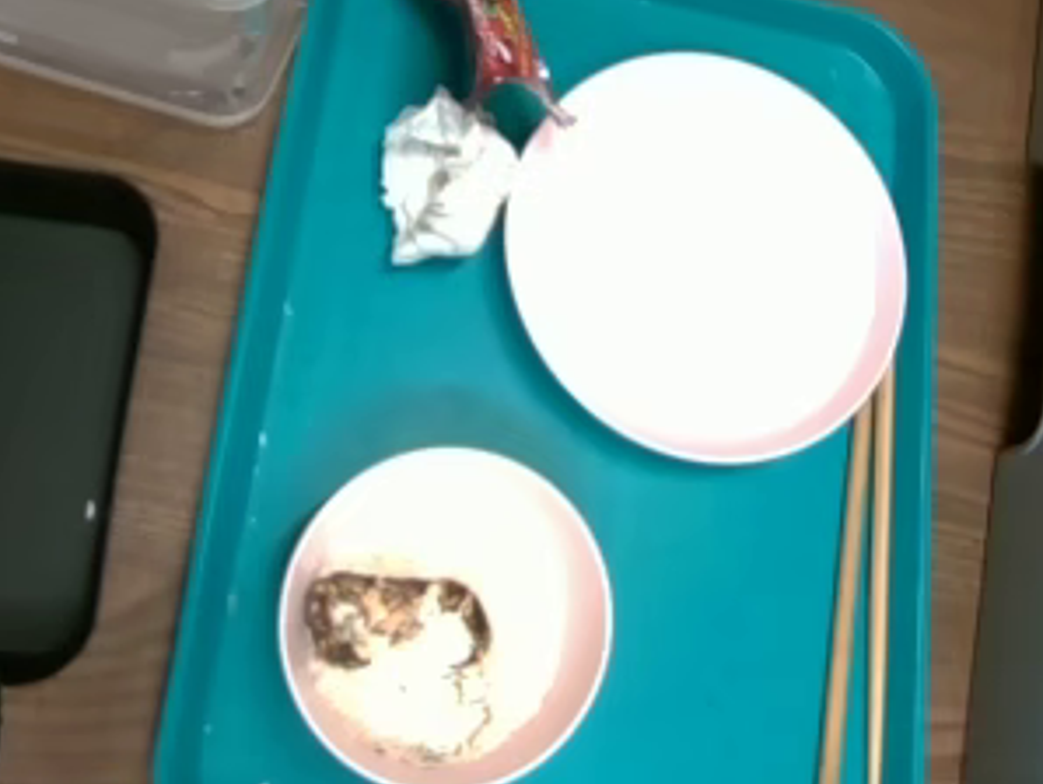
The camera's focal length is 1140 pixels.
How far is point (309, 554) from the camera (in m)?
0.421
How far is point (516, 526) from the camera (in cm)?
45.2
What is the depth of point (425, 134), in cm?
46.3
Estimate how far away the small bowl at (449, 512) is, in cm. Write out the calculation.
True span ≈ 12.3 cm
Edge pixels: (281, 623), (610, 623)
Span in the image = 610 − 281 = 329 px
Distance from the camera = focal length × true span / span in the image = 1140 × 12.3 / 329 = 42.6 cm
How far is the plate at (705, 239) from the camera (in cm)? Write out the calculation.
True span ≈ 18.6 cm
Edge pixels: (540, 134), (873, 384)
Span in the image = √((873 − 540)² + (384 − 134)²) = 416 px
Distance from the camera = focal length × true span / span in the image = 1140 × 18.6 / 416 = 51.0 cm
